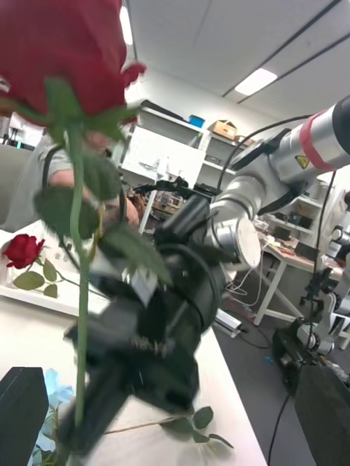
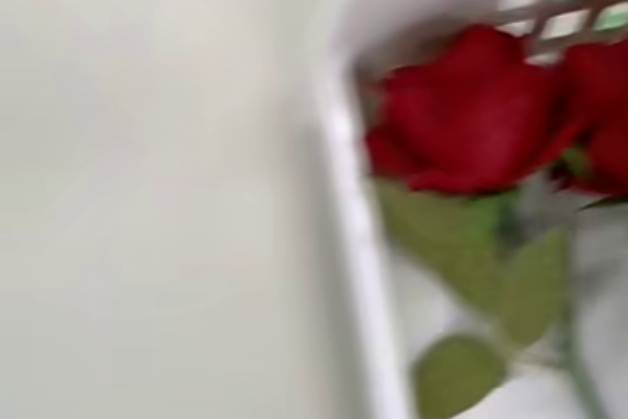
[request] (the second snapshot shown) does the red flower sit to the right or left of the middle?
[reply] right
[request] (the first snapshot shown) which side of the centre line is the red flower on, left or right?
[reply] left
